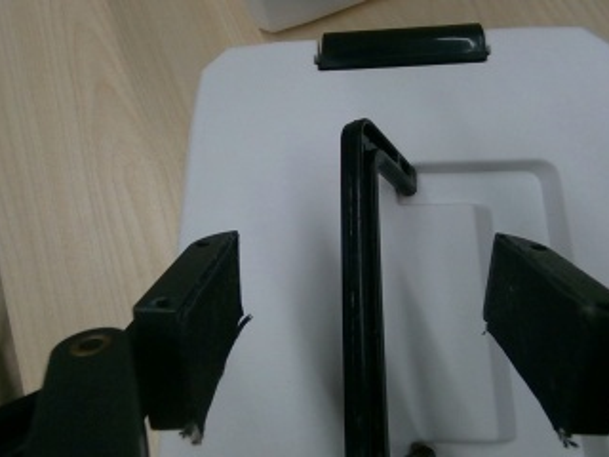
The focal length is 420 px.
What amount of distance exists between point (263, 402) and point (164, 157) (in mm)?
124

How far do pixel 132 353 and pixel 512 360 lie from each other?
0.250 feet

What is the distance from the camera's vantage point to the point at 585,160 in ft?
0.483

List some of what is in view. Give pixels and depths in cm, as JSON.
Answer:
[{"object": "black clip", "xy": [402, 46], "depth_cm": 16.9}]

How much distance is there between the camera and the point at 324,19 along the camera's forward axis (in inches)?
8.36

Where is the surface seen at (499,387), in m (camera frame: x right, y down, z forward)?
(0.064, 0.052, 0.132)

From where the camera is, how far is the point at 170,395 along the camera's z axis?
71 mm

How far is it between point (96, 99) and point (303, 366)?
6.77 inches

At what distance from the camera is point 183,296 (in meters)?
0.072

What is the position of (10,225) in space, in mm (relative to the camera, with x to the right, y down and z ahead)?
(-139, -1, 201)

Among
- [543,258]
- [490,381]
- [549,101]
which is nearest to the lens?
[543,258]

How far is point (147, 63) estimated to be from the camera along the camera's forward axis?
21.8 centimetres

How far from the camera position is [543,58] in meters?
0.161

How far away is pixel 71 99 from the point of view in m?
0.217

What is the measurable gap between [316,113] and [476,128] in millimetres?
63

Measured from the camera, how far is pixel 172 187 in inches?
7.75

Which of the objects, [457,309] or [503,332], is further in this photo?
[457,309]

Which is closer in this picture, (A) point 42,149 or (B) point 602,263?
(B) point 602,263
